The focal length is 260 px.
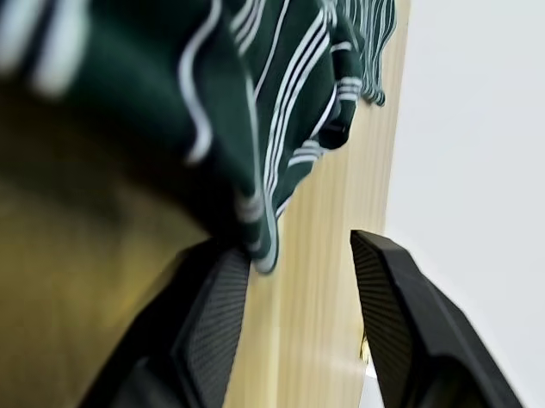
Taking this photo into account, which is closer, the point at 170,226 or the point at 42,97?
the point at 42,97

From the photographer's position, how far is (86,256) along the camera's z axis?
0.219ft

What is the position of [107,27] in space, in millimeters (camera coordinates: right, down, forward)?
(-33, -35, 53)

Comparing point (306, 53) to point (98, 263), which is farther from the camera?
point (306, 53)

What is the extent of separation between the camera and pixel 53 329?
59mm

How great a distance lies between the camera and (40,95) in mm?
52

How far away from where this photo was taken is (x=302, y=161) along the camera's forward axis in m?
0.135

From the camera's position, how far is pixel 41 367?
57mm

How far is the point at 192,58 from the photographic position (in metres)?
0.064

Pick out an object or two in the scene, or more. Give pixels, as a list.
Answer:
- wall [479, 126]

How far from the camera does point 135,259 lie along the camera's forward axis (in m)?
0.074

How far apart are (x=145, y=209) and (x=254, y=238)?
3.5 cm

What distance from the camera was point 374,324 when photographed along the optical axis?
2.78 inches

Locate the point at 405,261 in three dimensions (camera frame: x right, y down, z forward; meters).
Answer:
(0.035, 0.015, 0.068)

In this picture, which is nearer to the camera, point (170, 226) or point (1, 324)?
point (1, 324)

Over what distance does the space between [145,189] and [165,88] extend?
28 millimetres

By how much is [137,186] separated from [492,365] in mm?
91

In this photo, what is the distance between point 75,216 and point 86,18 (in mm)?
43
